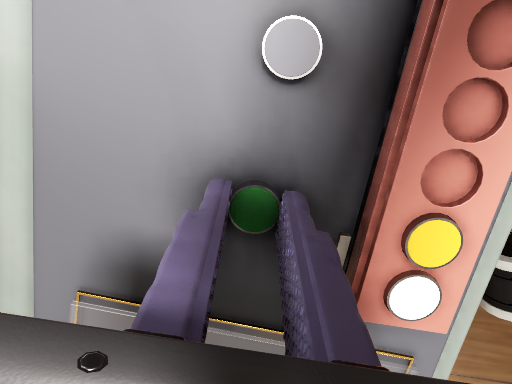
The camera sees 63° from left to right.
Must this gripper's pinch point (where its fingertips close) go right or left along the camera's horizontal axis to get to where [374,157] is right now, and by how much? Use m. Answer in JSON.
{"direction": "right", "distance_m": 0.059}

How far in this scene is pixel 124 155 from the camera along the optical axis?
0.672 feet

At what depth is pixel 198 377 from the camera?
68 mm

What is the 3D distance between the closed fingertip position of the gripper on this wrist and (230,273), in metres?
0.043

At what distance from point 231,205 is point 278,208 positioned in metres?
0.023

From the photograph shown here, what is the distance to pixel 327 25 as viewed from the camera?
184 millimetres

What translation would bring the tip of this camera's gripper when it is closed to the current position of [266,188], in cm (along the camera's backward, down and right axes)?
(0.7, -0.9, 0.6)

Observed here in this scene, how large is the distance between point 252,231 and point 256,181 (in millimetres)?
25

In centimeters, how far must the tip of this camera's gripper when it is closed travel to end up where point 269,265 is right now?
3.7

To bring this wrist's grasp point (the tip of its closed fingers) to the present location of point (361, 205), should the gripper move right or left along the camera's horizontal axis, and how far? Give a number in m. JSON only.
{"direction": "right", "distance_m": 0.054}

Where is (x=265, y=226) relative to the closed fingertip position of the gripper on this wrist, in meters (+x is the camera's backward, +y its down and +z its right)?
(0.001, 0.010, 0.006)

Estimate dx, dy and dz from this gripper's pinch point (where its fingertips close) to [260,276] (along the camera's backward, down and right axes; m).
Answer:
(-0.019, 0.039, 0.003)

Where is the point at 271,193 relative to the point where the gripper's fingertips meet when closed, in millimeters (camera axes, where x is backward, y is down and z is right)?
(7, -7, 8)

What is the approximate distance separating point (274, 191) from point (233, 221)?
2.5 cm

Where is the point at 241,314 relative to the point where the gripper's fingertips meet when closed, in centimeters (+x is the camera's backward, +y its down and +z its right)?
(-2.8, 6.2, -0.7)

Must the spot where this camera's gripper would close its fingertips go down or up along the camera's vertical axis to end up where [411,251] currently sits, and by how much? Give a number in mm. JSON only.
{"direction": "down", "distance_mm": 20}

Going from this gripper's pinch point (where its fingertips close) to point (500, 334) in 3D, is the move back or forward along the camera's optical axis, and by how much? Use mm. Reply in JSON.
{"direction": "forward", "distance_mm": 1032}

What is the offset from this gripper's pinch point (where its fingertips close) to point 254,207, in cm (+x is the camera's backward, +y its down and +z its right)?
(0.4, 0.0, 0.0)

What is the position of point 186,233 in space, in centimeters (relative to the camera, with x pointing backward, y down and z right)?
(-14.0, 1.4, -2.3)

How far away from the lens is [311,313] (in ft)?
0.362
